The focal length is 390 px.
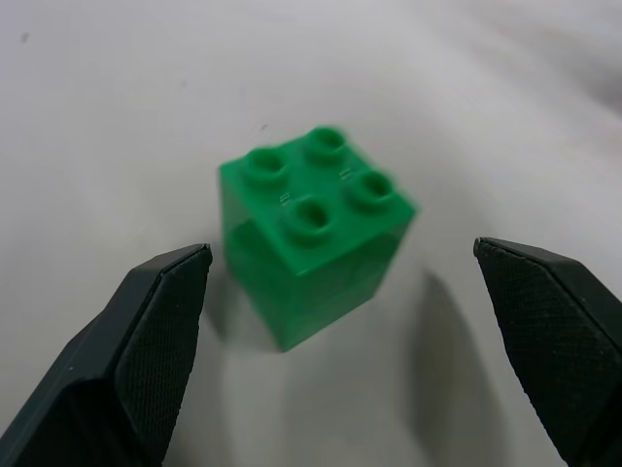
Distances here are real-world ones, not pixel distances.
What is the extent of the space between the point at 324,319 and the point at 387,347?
20 millimetres

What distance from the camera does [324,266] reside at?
0.251ft

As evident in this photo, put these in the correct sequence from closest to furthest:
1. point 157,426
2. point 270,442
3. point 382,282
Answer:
1. point 157,426
2. point 270,442
3. point 382,282

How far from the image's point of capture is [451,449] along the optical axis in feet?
0.292

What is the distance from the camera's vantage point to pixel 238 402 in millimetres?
91

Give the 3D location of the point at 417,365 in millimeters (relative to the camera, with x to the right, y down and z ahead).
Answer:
(28, 35, 101)

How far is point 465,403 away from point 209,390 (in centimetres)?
6.4

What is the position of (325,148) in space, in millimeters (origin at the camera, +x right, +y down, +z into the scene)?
(3, -21, 93)

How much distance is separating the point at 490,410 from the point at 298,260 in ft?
0.212

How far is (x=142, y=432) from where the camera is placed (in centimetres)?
6.0

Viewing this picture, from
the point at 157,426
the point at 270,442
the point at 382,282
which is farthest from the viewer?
the point at 382,282

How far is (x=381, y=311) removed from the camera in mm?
111

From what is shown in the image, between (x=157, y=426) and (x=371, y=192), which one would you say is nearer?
(x=157, y=426)

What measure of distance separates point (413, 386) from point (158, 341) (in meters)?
0.065

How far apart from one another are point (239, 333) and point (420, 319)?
5.1 cm

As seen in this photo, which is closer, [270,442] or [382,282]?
[270,442]

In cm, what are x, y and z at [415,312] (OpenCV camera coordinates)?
(3.0, 2.3, 11.1)

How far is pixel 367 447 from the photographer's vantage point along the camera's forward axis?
8.8 centimetres

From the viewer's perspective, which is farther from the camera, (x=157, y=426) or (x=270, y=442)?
(x=270, y=442)

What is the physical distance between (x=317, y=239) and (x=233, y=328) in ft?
0.143

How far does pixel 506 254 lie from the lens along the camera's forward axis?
8.7 centimetres

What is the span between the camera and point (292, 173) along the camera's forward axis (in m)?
0.089

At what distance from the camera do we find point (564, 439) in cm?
6.5
